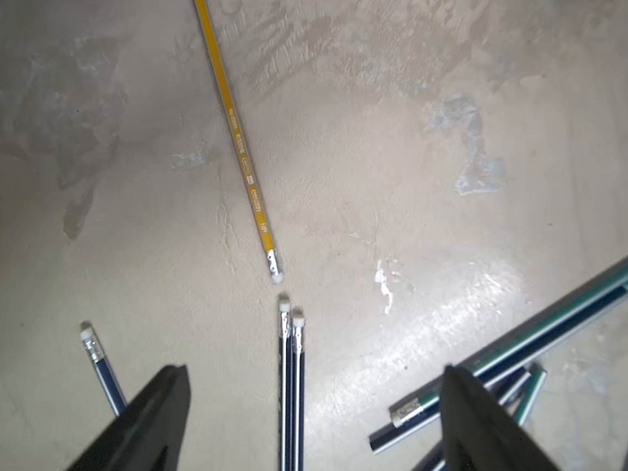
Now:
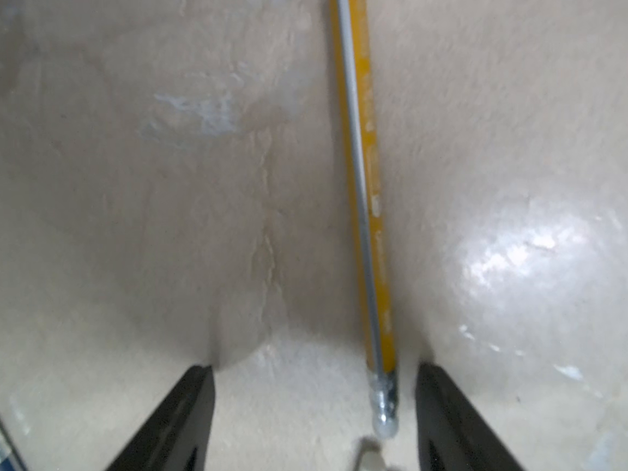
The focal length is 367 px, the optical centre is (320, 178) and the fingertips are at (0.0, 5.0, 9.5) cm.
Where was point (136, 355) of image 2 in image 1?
[169, 277]
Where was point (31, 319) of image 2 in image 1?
[118, 271]
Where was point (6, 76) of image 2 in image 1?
[112, 159]
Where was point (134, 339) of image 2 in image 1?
[168, 268]
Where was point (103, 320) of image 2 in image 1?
[152, 262]
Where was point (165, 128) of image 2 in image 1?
[177, 167]
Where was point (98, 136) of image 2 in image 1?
[149, 176]
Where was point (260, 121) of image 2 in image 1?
[213, 157]
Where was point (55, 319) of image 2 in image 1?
[130, 268]
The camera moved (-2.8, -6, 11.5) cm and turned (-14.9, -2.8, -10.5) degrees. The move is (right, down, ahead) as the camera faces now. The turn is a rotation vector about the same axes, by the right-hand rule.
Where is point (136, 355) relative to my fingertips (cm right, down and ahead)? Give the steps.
In image 1: (169, 277)
Lens distortion: small
Without the rotation = (169, 277) rotated by (14.9, 2.8, 10.5) degrees = (187, 153)
Parallax in y = 153 − 355 = -202 px
Pixels from centre = 153 − 178 = -25 px
Depth = (focal length × move down − pixels from centre × move ahead) / parallax = (367 × (-6) − (-25) × 11.5) / (-202) = (-2202 − (-287.5)) / (-202) = -1914.5 / (-202) = 9.5 cm
Right of the camera ≈ -4.7 cm
Down from the camera ≈ 4.3 cm
Offset = (right, down, depth) − fingertips = (-4.7, 4.3, 9.5) − (0.0, 5.0, 9.5) = (-4.7, -0.7, 0.0) cm
Is that point where the fingertips would close? maybe
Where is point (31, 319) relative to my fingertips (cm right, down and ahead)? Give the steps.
In image 1: (118, 271)
Lens distortion: small
Without the rotation = (118, 271) rotated by (14.9, 2.8, 10.5) degrees = (140, 138)
Parallax in y = 138 − 319 = -181 px
Pixels from centre = 138 − 178 = -40 px
Depth = (focal length × move down − pixels from centre × move ahead) / parallax = (367 × (-6) − (-40) × 11.5) / (-181) = (-2202 − (-460)) / (-181) = -1742 / (-181) = 9.6 cm
Right of the camera ≈ -7.6 cm
Down from the camera ≈ 3.5 cm
Offset = (right, down, depth) − fingertips = (-7.6, 3.5, 9.6) − (0.0, 5.0, 9.5) = (-7.6, -1.5, 0.1) cm
Is that point where the fingertips would close? no
